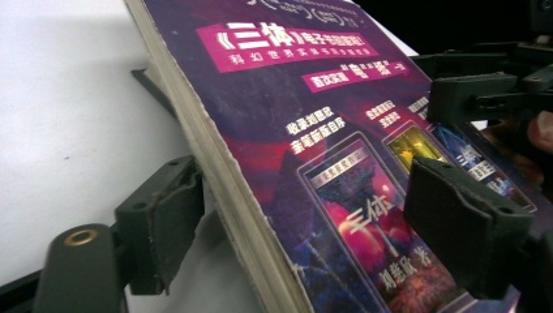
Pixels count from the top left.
Seen from the camera, point [81, 172] lies at a depth of 0.11 metres.
Between point [81, 178] and point [331, 74], the one that lies farther from the camera is point [331, 74].
From the viewpoint of this photo, point [505, 176] is 0.16 metres away.
Between point [406, 281] and point [398, 123], the one that lies farther from the camera is point [398, 123].
Along the camera's viewing axis, point [458, 134] is 0.16 metres out.
The vector from point [505, 176] to point [398, 123] has a length of 0.07 metres.
The distance separating point [81, 178] and point [331, 74] is roughly 0.12 metres.
